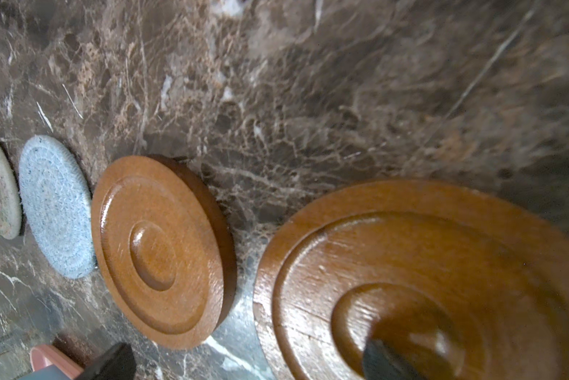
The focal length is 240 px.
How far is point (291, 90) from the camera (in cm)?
9.4
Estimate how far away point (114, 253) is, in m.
0.162
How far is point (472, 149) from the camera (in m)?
0.072
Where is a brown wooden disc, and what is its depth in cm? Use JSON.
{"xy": [161, 236], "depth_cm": 13.7}
